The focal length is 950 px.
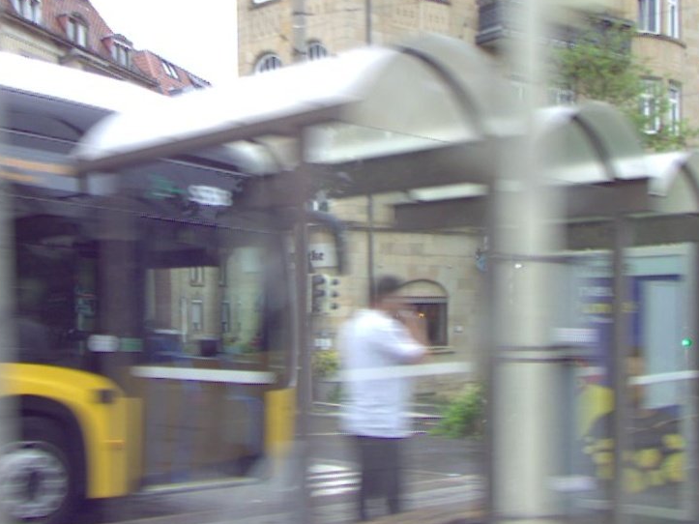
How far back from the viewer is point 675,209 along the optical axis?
769cm

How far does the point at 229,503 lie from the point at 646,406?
334 cm

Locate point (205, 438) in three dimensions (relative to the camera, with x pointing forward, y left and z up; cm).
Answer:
(816, 126, -148)

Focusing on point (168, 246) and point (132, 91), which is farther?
point (168, 246)

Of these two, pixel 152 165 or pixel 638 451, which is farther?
pixel 638 451

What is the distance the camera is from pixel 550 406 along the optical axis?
3.04 m

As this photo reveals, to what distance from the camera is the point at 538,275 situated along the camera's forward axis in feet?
10.0

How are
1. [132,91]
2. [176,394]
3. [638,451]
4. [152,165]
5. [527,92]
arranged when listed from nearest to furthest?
[527,92], [132,91], [152,165], [638,451], [176,394]

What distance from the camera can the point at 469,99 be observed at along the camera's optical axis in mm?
5260

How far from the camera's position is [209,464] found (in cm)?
756

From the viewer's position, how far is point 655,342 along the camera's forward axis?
7.03 m

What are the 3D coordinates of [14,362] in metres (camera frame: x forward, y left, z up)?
(3.41, 1.25, -0.35)

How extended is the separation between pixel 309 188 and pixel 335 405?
207cm

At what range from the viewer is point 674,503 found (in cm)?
760

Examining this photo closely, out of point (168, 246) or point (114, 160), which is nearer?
point (114, 160)

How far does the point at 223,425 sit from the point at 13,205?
4681 mm

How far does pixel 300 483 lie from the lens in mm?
4068

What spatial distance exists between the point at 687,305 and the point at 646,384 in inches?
40.3

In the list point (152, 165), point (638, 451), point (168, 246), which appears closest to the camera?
point (152, 165)

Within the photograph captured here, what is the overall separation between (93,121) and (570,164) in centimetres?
311

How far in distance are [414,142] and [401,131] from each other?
111mm

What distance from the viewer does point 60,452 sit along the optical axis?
6.58 m

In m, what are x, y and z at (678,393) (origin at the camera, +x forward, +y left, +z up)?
(7.61, -2.43, -0.97)
